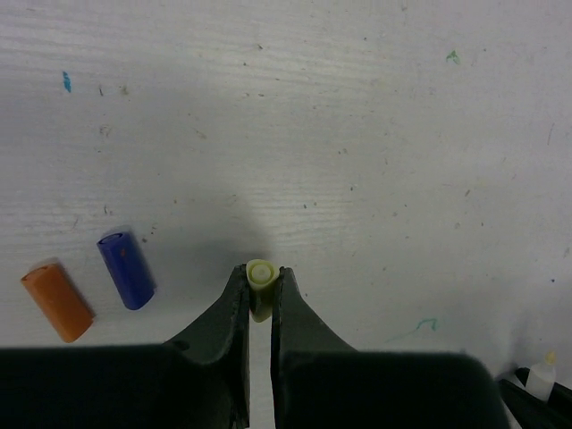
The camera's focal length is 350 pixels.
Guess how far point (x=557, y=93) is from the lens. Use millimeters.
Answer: About 182mm.
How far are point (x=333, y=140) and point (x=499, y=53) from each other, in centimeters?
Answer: About 9.3cm.
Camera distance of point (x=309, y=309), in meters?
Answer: About 0.100m.
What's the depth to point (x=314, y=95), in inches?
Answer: About 5.7in.
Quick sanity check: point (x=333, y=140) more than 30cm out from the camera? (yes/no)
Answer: No.
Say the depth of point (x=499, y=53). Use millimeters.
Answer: About 165mm.
